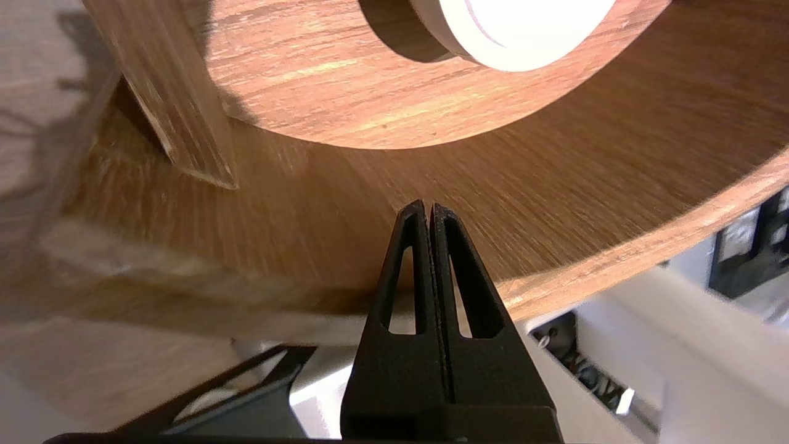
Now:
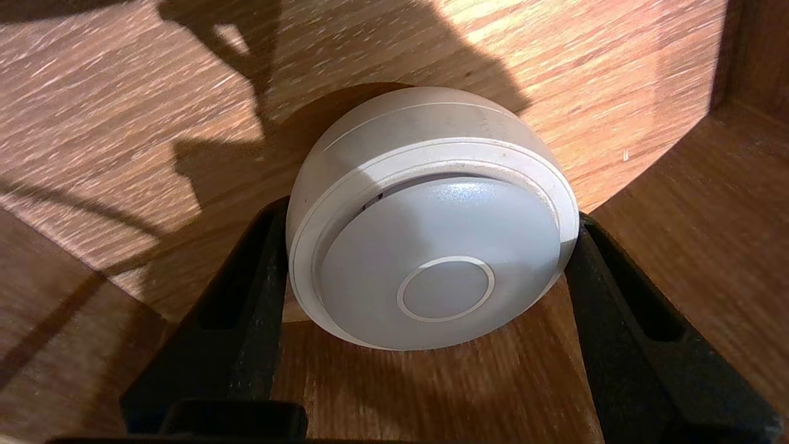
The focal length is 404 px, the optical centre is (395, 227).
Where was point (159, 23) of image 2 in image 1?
out of view
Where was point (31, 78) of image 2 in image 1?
out of view
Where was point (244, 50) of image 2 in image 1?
out of view
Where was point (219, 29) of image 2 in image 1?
out of view
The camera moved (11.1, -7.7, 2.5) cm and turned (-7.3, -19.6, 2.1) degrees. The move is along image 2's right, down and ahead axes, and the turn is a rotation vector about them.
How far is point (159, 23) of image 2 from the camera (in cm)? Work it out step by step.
Match in image 1: out of view, so can't triangulate
Estimated depth ≈ 11.0 cm
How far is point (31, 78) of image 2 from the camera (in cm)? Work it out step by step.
Match in image 1: out of view, so can't triangulate
Estimated depth ≈ 11.4 cm
